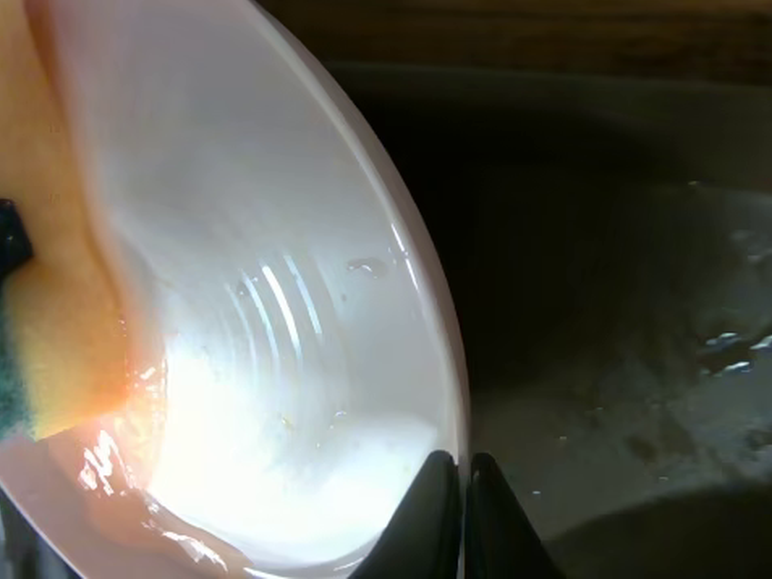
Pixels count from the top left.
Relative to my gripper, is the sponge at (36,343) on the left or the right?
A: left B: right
A: left
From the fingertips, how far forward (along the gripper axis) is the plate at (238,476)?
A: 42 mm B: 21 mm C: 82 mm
A: 42 mm
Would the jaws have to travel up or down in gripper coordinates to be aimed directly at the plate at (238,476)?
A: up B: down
B: down
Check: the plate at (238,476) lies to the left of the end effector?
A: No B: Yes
B: Yes
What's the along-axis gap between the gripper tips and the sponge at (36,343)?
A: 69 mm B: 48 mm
B: 48 mm
